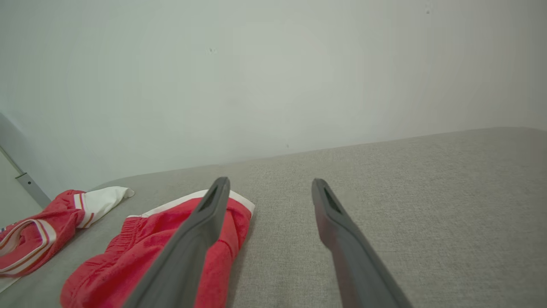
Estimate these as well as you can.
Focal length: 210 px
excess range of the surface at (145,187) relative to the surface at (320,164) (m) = 0.09
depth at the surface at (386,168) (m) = 0.30
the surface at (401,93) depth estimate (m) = 0.57
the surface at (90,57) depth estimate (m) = 0.66
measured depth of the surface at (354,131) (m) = 0.65
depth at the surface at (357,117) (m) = 0.63
